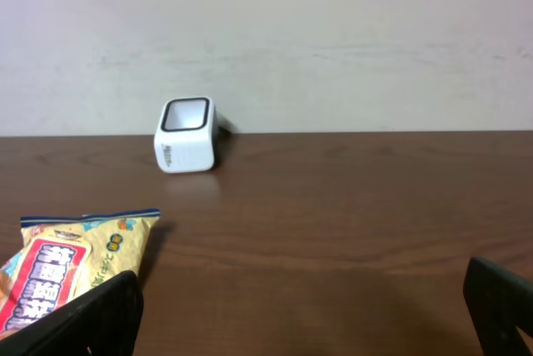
Question: Let me know the depth of the snack bag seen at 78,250.
Answer: approx. 29.9 cm

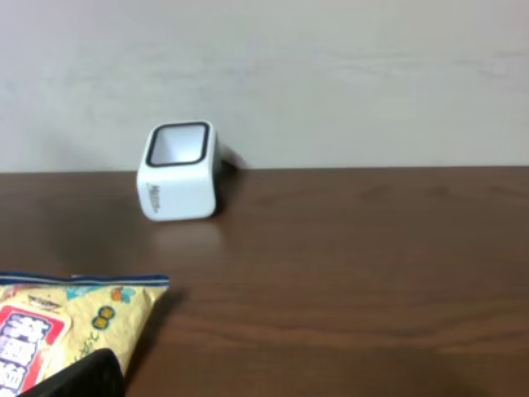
Question: Let me know the depth of the snack bag seen at 60,317.
Answer: approx. 31.0 cm

